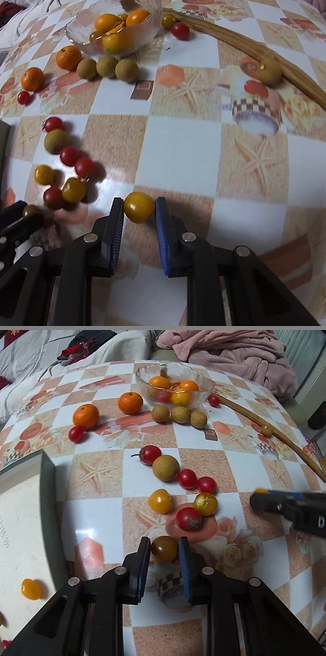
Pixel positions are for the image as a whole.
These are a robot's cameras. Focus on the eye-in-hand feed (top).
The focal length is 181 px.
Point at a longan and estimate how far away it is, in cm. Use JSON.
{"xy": [270, 71], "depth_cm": 12.0}
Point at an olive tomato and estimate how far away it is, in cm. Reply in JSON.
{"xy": [31, 210], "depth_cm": 14.8}
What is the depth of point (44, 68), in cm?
24.5
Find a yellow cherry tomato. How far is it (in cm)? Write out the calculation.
Position in the image: (139, 207)
Endpoints: (127, 195), (150, 218)
Span in the image = √((150 - 127)² + (218 - 195)²) = 33 px
Real span ≈ 2.1 cm
Distance from the camera = focal length × real span / span in the image = 181 × 2.1 / 33 = 11.5 cm
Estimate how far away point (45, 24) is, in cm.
32.0
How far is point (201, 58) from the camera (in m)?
0.17
